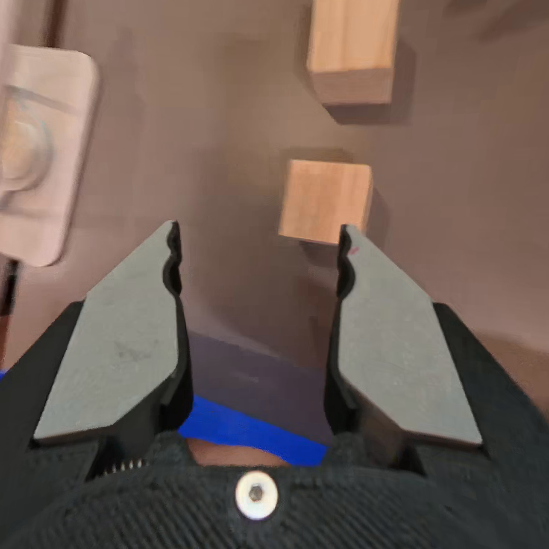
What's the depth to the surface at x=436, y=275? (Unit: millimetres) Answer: 249 millimetres
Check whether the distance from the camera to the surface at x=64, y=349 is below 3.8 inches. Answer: yes
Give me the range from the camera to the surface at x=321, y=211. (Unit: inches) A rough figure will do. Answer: 9 inches
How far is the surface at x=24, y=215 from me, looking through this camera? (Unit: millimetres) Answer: 361 millimetres
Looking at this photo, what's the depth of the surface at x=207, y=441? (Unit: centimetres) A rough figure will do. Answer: 28 centimetres
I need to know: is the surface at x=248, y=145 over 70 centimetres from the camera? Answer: no
